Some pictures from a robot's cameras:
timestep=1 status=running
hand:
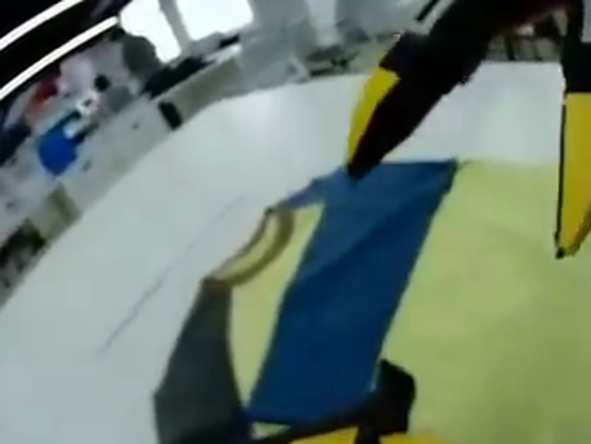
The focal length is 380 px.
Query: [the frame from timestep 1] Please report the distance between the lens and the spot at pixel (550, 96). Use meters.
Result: 0.44 m
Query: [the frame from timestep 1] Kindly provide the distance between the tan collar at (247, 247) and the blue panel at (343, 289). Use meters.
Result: 0.15 m
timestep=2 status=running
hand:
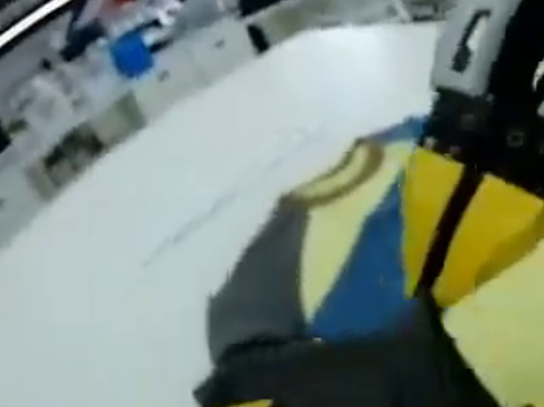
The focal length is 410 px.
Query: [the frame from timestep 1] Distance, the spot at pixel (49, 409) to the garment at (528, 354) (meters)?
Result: 0.51 m
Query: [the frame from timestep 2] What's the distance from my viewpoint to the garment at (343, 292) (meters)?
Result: 0.29 m
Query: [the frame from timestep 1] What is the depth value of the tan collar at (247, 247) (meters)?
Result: 0.42 m
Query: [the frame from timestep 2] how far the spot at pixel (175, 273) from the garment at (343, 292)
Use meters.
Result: 0.20 m
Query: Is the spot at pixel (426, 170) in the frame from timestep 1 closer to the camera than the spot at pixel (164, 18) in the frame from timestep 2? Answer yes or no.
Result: yes
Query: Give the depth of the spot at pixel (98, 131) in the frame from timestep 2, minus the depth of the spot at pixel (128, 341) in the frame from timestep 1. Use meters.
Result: 4.03 m
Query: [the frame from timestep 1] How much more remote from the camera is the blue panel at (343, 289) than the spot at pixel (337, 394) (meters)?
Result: 0.08 m
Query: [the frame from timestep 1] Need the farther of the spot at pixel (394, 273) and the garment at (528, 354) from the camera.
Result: the spot at pixel (394, 273)
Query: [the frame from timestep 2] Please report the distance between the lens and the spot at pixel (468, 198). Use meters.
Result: 0.12 m
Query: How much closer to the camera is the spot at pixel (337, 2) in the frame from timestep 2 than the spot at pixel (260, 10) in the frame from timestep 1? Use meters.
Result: 1.78 m
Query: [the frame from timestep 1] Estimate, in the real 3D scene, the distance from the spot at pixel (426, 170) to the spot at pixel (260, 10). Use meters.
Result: 4.70 m
